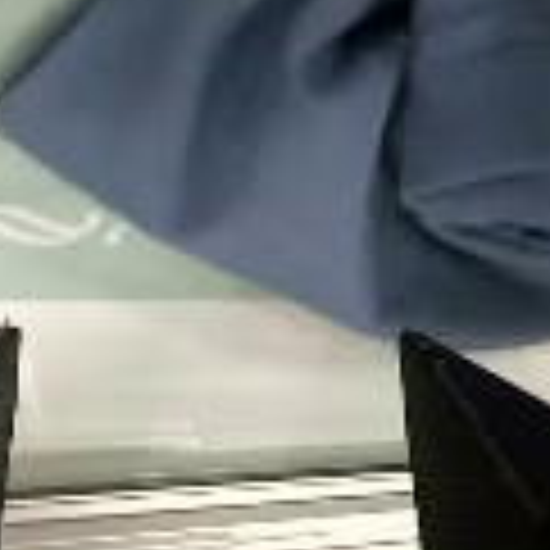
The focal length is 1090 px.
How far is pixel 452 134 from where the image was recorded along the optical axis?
9.30 inches

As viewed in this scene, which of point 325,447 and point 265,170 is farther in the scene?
point 325,447

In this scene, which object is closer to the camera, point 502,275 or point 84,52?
point 84,52

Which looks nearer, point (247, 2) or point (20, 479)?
point (247, 2)

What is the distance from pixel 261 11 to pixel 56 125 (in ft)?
0.149

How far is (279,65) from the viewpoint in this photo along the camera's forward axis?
0.711 feet

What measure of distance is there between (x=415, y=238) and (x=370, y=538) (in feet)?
0.381

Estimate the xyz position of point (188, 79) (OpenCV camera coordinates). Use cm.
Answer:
(-1.7, -3.8, 21.1)

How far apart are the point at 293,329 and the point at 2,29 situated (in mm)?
110

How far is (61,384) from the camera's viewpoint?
25.5 cm

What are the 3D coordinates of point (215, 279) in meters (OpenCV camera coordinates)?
(-0.014, 0.001, 0.254)

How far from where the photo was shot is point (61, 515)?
0.918 feet

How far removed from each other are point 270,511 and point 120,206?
12.0cm

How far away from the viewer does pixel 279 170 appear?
0.742ft

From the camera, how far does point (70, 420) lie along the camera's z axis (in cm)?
26.4

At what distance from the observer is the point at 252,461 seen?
0.298 m

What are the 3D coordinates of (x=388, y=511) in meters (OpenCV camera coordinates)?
(0.033, 0.069, 0.327)

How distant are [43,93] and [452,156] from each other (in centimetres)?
8.9

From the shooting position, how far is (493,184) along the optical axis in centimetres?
24.4

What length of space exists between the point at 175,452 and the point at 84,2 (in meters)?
0.128

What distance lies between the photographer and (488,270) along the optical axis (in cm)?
26.7
